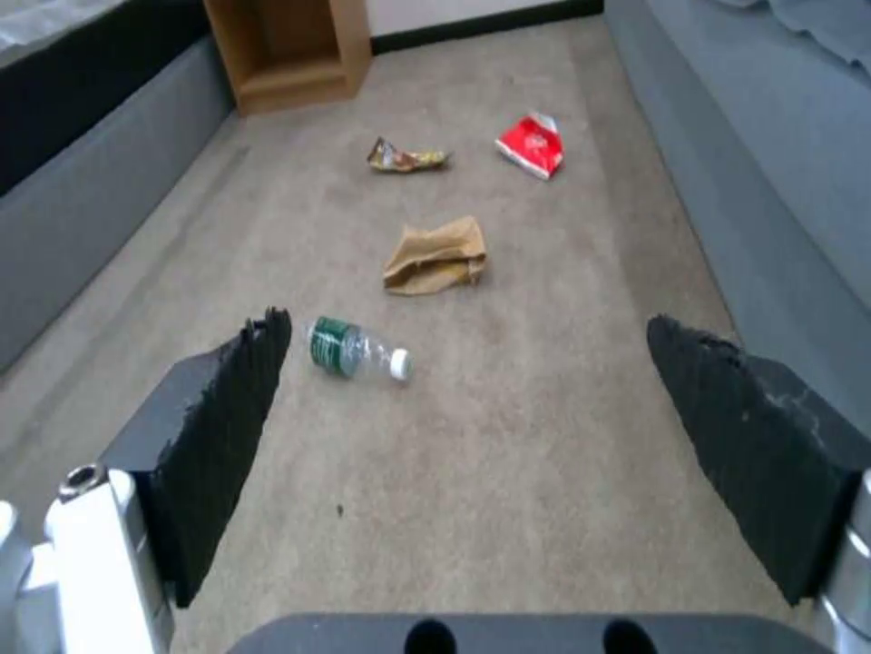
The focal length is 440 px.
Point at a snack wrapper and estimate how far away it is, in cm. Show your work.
Position in the image: (386, 157)
Opposite edges: (371, 152), (437, 167)
Size in pixels = √((437 - 371)² + (167 - 152)²) = 68 px
True size ≈ 16.8 cm
Depth = focal length · true size / size in pixels = 440 · 16.8 / 68 = 108.7 cm
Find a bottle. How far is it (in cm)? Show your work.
Position in the image: (343, 348)
Opposite edges: (307, 337), (411, 370)
Size in pixels = √((411 - 307)² + (370 - 337)²) = 109 px
True size ≈ 16.2 cm
Depth = focal length · true size / size in pixels = 440 · 16.2 / 109 = 65.4 cm
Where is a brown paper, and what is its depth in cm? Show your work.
Position in the image: (443, 257)
Opposite edges: (384, 265), (485, 249)
Size in pixels = √((485 - 384)² + (265 - 249)²) = 102 px
True size ≈ 17.4 cm
Depth = focal length · true size / size in pixels = 440 · 17.4 / 102 = 75.1 cm
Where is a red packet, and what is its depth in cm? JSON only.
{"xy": [531, 143], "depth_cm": 95.9}
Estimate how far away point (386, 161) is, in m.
1.06
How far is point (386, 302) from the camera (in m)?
0.77
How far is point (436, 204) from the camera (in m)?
0.94
